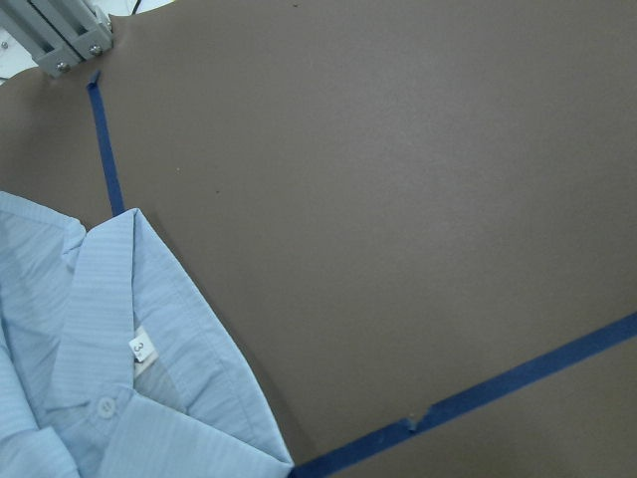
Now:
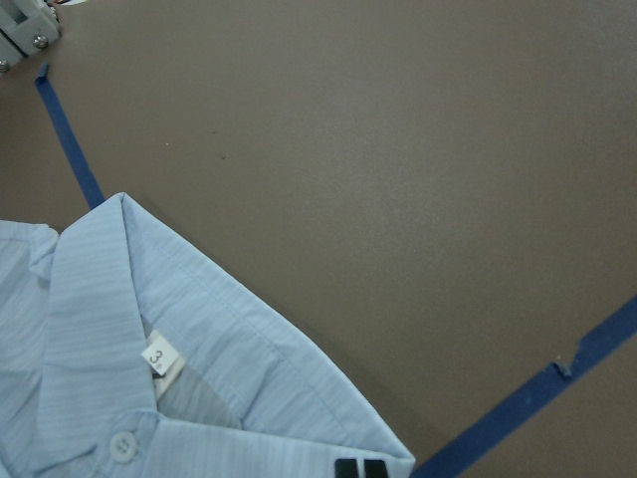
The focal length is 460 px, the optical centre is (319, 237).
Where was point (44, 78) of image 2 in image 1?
[94, 84]
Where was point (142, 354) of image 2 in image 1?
[130, 342]
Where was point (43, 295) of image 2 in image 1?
[68, 278]
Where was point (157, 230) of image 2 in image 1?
[157, 245]
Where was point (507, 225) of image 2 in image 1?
[409, 303]
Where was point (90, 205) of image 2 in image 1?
[111, 208]
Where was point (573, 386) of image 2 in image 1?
[414, 438]
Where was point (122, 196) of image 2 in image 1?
[136, 211]
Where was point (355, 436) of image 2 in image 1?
[258, 439]
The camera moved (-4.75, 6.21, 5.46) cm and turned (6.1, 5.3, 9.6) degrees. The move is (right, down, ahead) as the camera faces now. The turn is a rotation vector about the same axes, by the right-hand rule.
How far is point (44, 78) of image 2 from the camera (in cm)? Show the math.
In image 1: (94, 84)
Lens distortion: small
Without the rotation = (94, 84) rotated by (-6.1, -5.3, -9.6) degrees = (26, 174)
Parallax in y = 174 - 78 = 96 px
Pixels from centre = 174 - 237 = -63 px
Depth = (focal length * move down - pixels from centre * move ahead) / parallax = (460 * 6.21 - (-63) * 5.46) / 96 = (2856.6 - (-343.98)) / 96 = 3200.58 / 96 = 33.3 cm
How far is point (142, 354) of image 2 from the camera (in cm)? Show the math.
In image 1: (130, 342)
Lens distortion: small
Without the rotation = (130, 342) rotated by (-6.1, -5.3, -9.6) degrees = (97, 437)
Parallax in y = 437 - 354 = 83 px
Pixels from centre = 437 - 237 = 200 px
Depth = (focal length * move down - pixels from centre * move ahead) / parallax = (460 * 6.21 - 200 * 5.46) / 83 = (2856.6 - 1092) / 83 = 1764.6 / 83 = 21.3 cm
